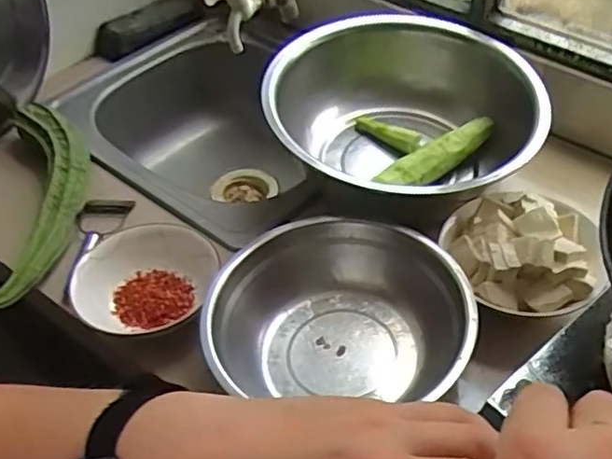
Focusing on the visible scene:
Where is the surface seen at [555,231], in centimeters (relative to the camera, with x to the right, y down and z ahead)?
(25.8, 0.2, 62.6)

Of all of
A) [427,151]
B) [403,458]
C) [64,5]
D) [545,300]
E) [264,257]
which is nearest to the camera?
[403,458]

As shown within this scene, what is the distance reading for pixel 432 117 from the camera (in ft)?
2.826

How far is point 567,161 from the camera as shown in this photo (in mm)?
822

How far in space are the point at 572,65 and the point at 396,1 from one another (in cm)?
26.6

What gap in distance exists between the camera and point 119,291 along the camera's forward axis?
0.693 meters

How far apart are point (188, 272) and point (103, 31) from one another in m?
0.485

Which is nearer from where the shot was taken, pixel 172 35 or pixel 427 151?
pixel 427 151

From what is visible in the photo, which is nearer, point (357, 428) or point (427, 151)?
point (357, 428)

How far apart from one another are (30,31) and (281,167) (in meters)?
0.411

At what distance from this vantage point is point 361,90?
2.774 feet

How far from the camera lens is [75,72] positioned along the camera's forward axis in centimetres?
96.6

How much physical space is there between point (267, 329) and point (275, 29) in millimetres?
565

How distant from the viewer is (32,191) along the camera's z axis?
2.888ft

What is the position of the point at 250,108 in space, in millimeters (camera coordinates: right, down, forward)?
(-85, -189, 1056)

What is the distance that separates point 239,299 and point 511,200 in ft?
1.022

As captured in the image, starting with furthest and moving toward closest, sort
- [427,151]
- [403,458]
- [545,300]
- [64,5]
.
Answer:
[64,5] → [427,151] → [545,300] → [403,458]

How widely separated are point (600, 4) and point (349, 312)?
0.549m

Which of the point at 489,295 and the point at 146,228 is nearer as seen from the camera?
the point at 489,295

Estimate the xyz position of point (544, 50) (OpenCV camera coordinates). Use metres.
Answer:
(0.304, -0.224, 0.801)

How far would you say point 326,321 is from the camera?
26.20 inches

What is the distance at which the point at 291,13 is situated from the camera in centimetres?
98.5

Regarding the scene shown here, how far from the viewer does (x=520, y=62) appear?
773 mm
